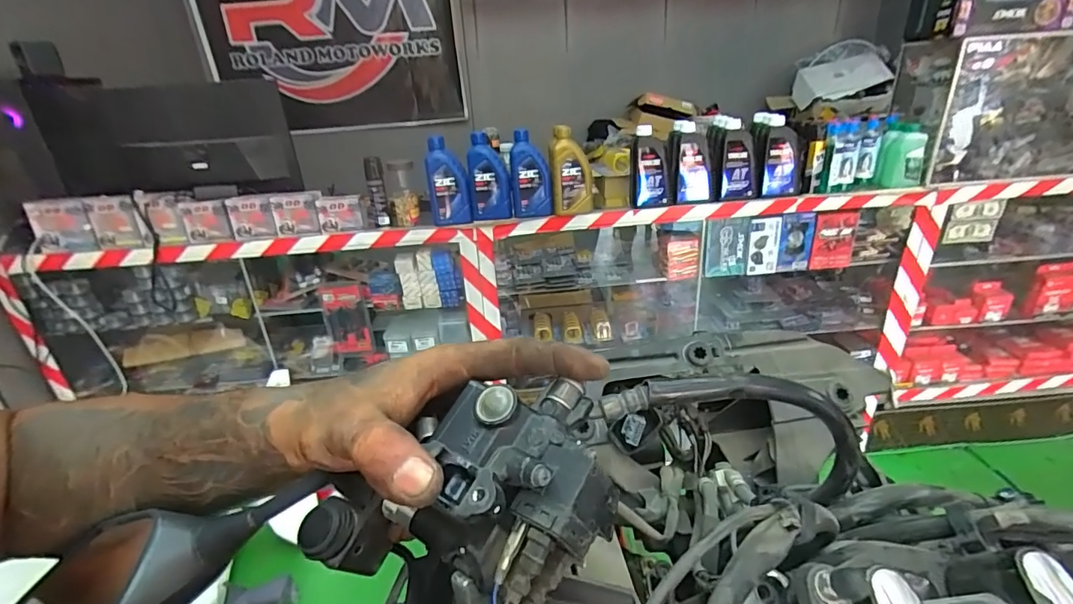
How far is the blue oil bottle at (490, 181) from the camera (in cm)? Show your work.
Edge pixels: (482, 131), (491, 220)
True size ~ 25.6 cm
Size in pixels = sqrt((491 - 482)**2 + (220 - 131)**2) = 89 px
Focal length ~ 490 px
Distance = focal length * true size / size in pixels = 490 * 25.6 / 89 = 140.9 cm
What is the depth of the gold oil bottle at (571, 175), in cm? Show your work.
Edge pixels: (567, 125), (574, 214)
True size ~ 25.1 cm
Size in pixels = sqrt((574 - 567)**2 + (214 - 125)**2) = 89 px
Distance = focal length * true size / size in pixels = 490 * 25.1 / 89 = 138.2 cm
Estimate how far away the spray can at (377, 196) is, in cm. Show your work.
Edge pixels: (371, 156), (383, 227)
True size ~ 20.7 cm
Size in pixels = sqrt((383 - 371)**2 + (227 - 156)**2) = 72 px
Distance = focal length * true size / size in pixels = 490 * 20.7 / 72 = 140.9 cm
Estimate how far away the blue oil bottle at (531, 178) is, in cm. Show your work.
Edge pixels: (525, 129), (534, 217)
True size ~ 25.0 cm
Size in pixels = sqrt((534 - 525)**2 + (217 - 129)**2) = 88 px
Distance = focal length * true size / size in pixels = 490 * 25.0 / 88 = 139.2 cm
